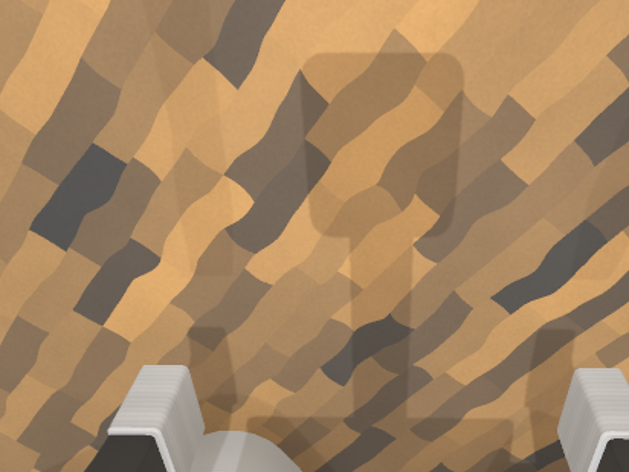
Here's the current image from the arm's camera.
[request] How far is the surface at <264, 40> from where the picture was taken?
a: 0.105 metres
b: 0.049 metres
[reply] a
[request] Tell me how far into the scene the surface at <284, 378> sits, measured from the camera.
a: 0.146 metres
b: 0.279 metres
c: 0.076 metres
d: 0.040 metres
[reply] a
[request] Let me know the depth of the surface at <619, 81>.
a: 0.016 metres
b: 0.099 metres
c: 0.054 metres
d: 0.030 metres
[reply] b
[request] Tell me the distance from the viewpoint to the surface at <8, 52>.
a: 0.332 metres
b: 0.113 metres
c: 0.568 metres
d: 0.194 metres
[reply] b
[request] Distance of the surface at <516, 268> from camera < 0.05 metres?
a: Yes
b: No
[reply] b
